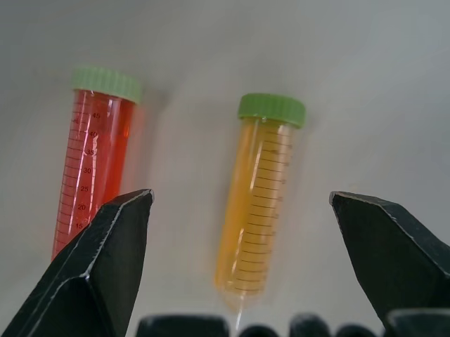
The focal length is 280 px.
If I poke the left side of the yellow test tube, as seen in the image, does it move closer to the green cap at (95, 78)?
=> no
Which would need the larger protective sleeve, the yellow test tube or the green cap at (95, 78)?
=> the yellow test tube
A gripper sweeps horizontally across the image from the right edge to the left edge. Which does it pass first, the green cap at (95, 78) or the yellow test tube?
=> the yellow test tube
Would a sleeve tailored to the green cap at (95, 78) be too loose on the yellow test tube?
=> no
